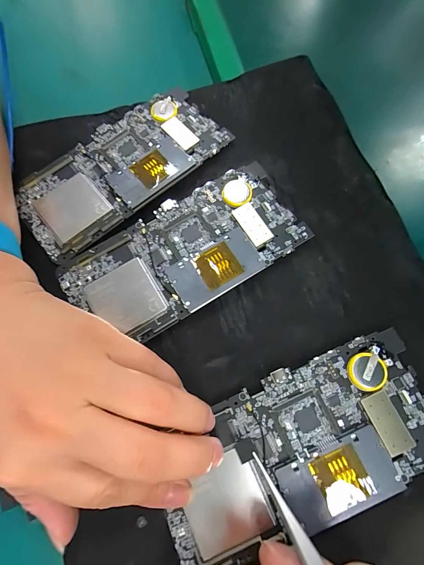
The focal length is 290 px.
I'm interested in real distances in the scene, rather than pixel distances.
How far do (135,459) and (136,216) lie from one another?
145 mm

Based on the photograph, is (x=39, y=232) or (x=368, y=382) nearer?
(x=368, y=382)

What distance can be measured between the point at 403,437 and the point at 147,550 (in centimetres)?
14.4

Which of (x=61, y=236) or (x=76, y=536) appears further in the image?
(x=61, y=236)

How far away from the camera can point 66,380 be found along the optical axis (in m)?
0.12

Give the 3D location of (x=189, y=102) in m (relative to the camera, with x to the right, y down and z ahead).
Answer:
(-0.018, -0.139, 0.221)

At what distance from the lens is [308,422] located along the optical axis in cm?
15.6

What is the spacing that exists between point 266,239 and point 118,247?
0.10 metres

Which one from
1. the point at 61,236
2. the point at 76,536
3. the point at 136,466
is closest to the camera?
the point at 136,466

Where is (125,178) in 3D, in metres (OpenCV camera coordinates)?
(-0.061, -0.073, 0.201)

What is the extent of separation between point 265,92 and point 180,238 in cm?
14.5

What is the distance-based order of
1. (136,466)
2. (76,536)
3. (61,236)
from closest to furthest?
1. (136,466)
2. (76,536)
3. (61,236)

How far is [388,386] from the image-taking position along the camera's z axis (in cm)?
15.6

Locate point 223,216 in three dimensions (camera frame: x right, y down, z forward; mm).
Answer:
(8, -44, 192)

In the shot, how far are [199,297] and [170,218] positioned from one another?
0.06 meters

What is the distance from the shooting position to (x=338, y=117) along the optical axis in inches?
8.29

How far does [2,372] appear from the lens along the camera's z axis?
0.372 feet

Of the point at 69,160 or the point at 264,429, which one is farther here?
the point at 69,160

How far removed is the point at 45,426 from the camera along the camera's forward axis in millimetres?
108

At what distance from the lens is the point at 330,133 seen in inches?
8.27

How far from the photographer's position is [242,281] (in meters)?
0.18

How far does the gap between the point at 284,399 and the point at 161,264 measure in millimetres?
109

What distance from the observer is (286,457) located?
0.501 ft
